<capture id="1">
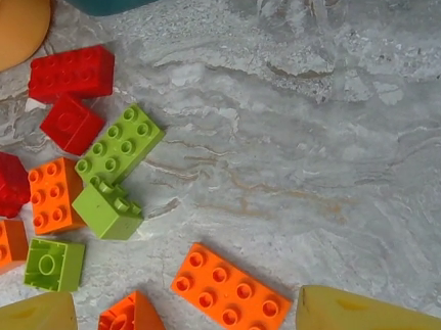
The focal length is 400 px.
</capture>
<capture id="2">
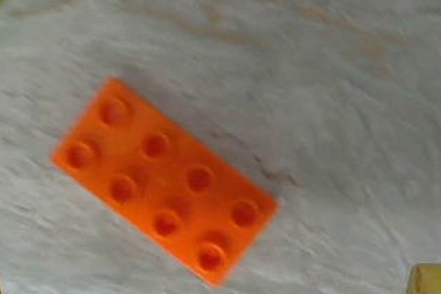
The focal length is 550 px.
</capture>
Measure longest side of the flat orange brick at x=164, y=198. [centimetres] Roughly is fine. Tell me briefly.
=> Around 6 cm, longest side.
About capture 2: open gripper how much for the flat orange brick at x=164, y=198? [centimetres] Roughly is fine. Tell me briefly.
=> Close to 3 cm.
